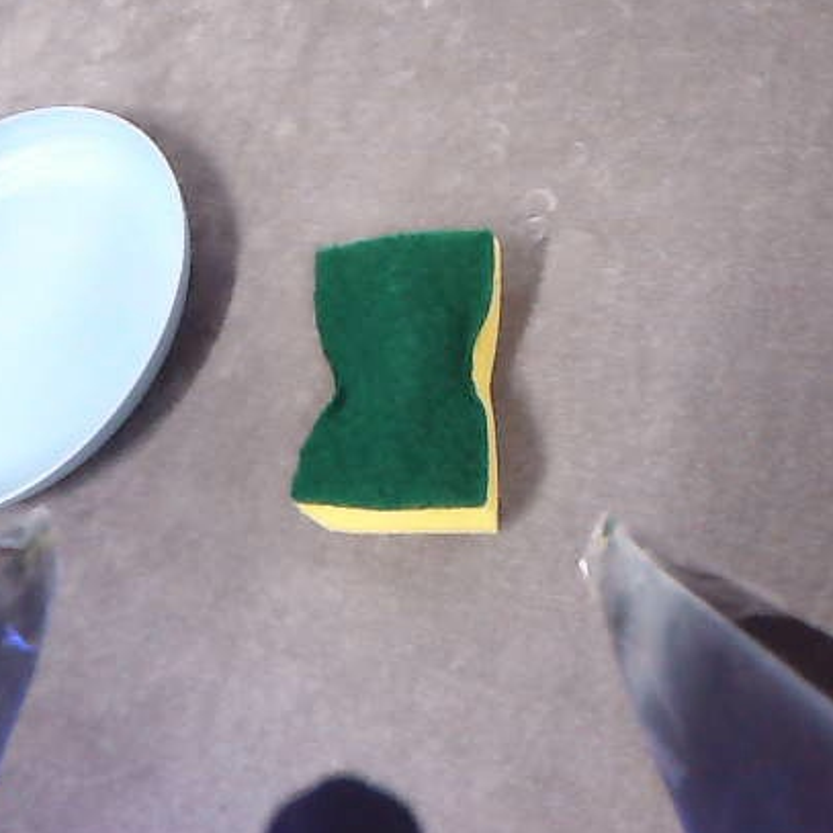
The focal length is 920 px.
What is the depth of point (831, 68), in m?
0.33
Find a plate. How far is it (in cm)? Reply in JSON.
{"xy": [1, 314], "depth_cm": 43.2}
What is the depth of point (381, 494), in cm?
29.2
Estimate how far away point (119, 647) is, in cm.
34.7
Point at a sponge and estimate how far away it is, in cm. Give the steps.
Location: (398, 457)
Edge pixels: (394, 531), (399, 237)
Span in pixels = √((399 - 394)² + (531 - 237)²) = 294 px
True span ≈ 10.1 cm
Depth = focal length · true span / span in pixels = 920 · 10.1 / 294 = 31.6 cm
